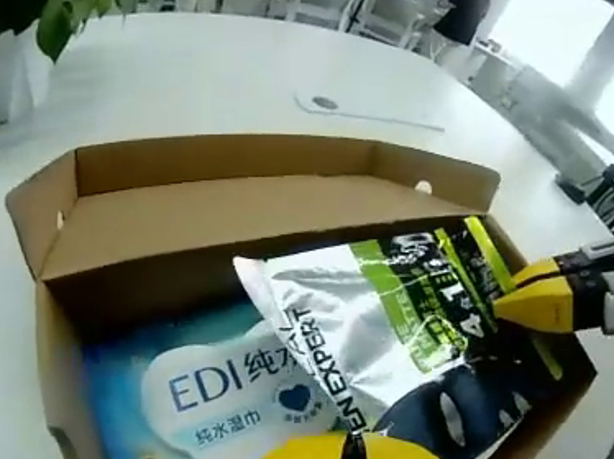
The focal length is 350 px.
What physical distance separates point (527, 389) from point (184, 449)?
0.18 metres

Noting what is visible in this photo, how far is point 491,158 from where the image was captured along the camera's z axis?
59.4cm

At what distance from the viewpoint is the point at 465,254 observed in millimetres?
188

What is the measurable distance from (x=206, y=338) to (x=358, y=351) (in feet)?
0.28

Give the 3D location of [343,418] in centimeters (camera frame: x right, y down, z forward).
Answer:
(1.2, 6.9, 11.2)

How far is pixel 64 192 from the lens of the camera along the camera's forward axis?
0.19 m

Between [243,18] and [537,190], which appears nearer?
[537,190]

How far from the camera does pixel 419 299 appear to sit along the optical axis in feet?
0.53

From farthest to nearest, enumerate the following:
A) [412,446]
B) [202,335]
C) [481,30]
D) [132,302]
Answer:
[481,30], [202,335], [132,302], [412,446]

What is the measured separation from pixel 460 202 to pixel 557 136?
2935 millimetres

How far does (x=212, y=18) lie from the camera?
757 mm

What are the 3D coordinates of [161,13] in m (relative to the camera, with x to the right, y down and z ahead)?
(-0.401, -0.578, 0.729)

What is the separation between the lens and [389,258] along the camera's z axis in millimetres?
174

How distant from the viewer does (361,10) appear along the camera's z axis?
2.71 metres

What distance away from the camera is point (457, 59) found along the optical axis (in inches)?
125.32

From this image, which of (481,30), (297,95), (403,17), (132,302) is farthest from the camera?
(481,30)

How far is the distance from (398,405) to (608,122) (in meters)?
4.70

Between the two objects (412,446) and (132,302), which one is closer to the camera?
(412,446)

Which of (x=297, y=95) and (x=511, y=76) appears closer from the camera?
(x=297, y=95)

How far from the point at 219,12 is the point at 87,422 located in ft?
10.12

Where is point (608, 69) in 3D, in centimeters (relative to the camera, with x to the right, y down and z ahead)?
(359.0, -222.4, 274.8)

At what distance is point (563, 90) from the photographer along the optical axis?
3210mm

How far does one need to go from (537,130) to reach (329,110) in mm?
2793
